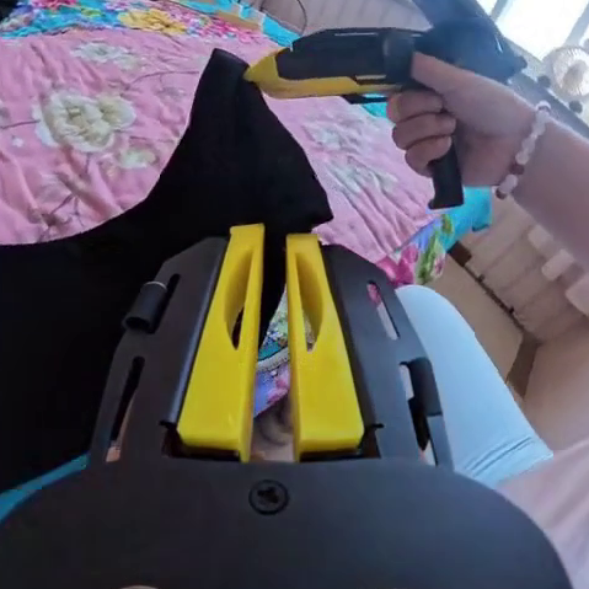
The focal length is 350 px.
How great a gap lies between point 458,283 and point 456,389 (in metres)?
1.60

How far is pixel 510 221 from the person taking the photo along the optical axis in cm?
160.8

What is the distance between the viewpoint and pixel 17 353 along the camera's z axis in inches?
10.84

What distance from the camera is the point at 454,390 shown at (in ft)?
1.36

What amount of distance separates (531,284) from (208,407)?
2.09m

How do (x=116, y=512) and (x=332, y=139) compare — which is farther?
(x=332, y=139)

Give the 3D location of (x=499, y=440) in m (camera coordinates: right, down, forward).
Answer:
(0.234, 0.178, 0.348)

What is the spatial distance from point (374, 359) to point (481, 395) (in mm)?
404

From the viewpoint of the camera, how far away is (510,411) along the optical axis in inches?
14.96

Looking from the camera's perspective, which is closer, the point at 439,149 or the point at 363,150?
the point at 439,149

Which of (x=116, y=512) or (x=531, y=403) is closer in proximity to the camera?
(x=116, y=512)

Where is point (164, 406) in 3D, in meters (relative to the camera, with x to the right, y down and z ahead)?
(-0.027, 0.024, 0.069)

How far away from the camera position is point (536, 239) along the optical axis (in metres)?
1.51

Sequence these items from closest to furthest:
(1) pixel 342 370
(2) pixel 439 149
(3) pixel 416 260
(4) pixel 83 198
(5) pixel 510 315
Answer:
(1) pixel 342 370
(2) pixel 439 149
(4) pixel 83 198
(3) pixel 416 260
(5) pixel 510 315

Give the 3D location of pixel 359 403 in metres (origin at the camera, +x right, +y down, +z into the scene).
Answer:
(0.014, 0.024, 0.074)

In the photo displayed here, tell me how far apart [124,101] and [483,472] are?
83.0 centimetres

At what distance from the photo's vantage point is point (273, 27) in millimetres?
1246

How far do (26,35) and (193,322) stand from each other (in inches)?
42.87

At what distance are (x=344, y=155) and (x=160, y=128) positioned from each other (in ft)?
1.39

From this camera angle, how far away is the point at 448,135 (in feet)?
0.67

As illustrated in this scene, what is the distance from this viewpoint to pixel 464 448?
1.151 ft

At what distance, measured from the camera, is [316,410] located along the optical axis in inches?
2.85

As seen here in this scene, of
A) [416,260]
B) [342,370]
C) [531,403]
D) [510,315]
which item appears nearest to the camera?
[342,370]
